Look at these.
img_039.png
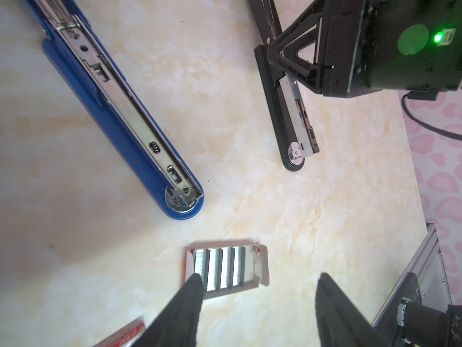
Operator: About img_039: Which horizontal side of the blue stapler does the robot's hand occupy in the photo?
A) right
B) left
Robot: A
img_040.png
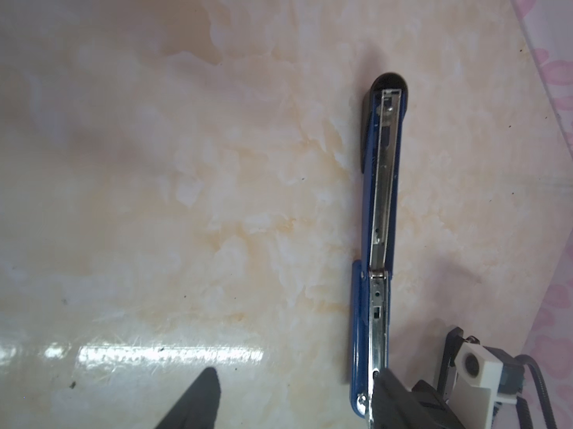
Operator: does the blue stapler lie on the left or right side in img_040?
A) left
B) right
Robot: B
